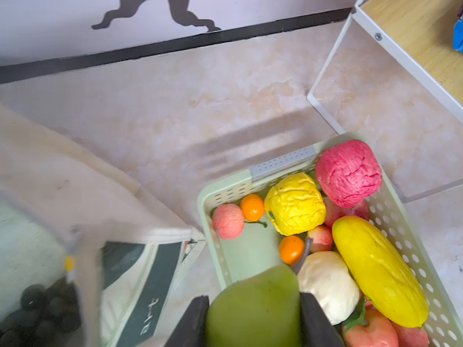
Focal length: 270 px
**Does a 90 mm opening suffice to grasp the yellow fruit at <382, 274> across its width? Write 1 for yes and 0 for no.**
1

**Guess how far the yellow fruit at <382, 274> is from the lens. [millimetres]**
~266 mm

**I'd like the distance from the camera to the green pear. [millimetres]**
~79 mm

